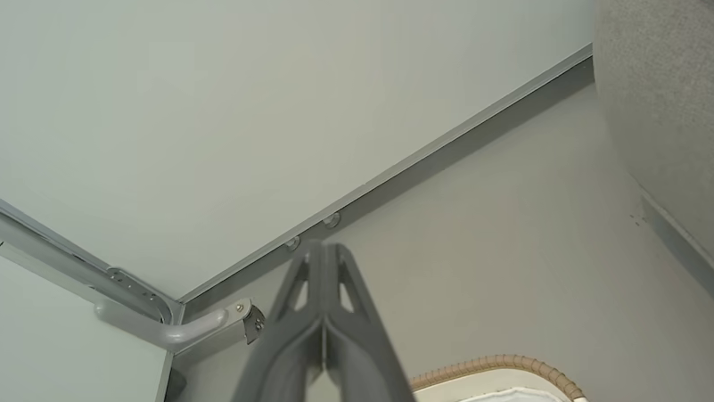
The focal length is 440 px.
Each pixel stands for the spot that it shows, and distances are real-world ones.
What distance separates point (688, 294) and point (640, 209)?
0.111 m

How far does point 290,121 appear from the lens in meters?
0.634

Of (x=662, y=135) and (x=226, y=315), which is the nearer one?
(x=662, y=135)

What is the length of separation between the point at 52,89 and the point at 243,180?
0.970 ft

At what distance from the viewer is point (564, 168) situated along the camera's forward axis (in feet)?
1.972

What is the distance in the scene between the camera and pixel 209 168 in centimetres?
66.3

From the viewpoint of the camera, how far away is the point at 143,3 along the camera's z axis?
50.7 cm

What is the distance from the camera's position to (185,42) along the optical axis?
54.3 centimetres

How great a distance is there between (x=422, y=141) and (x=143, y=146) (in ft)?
1.391

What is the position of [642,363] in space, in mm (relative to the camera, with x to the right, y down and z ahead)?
(263, 151, 418)

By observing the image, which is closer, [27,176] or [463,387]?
[463,387]

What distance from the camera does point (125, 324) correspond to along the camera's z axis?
0.684 m

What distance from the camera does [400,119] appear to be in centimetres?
65.5

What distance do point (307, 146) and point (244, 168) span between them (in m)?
0.105

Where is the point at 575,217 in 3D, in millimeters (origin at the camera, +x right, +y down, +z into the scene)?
(262, 20, 551)

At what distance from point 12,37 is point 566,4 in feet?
2.295

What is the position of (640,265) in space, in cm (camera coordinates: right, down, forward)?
(29.2, 6.7, 47.4)

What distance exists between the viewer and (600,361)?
1.438 feet

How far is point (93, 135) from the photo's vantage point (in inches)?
23.69

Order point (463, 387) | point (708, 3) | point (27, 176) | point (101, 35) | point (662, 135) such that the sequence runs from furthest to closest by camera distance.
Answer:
point (27, 176) > point (101, 35) > point (463, 387) > point (662, 135) > point (708, 3)

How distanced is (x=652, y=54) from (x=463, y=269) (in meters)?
0.360

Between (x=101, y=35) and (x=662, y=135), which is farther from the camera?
(x=101, y=35)

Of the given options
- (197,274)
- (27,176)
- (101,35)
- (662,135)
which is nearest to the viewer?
(662,135)
